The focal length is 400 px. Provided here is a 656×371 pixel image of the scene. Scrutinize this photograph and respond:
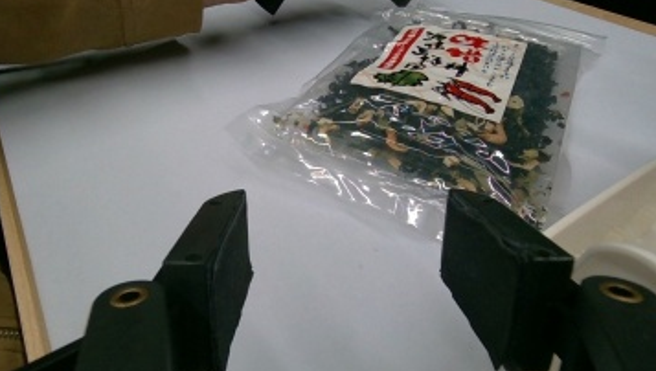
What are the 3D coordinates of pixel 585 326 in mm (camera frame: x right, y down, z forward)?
(41, 22, 64)

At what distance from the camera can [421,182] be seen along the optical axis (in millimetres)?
227

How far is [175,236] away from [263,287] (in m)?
0.063

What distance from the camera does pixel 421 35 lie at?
1.105 ft

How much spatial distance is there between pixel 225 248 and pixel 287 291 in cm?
12.6

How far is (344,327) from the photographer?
182 millimetres

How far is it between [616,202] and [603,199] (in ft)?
0.049

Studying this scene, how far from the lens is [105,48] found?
32.8 cm

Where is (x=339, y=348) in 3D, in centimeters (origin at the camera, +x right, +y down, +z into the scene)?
(0.5, 7.2, 17.5)

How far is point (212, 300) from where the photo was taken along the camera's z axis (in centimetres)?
6.9

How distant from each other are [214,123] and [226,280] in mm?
234

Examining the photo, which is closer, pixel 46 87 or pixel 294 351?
pixel 294 351

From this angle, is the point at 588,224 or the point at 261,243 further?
the point at 261,243

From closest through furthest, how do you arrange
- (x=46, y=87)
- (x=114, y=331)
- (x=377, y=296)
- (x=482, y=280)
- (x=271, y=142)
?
(x=114, y=331), (x=482, y=280), (x=377, y=296), (x=271, y=142), (x=46, y=87)

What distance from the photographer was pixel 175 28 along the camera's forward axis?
13.35 inches

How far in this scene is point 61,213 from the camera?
0.234m

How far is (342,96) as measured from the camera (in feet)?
0.899

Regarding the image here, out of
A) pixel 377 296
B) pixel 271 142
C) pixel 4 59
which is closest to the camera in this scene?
pixel 377 296

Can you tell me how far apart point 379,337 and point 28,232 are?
20.9 cm

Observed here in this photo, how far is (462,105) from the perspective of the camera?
0.843 ft

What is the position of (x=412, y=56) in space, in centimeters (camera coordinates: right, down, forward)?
(6.4, -9.9, 31.0)

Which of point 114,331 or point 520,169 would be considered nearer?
point 114,331

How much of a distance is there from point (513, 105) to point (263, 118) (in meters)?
0.164
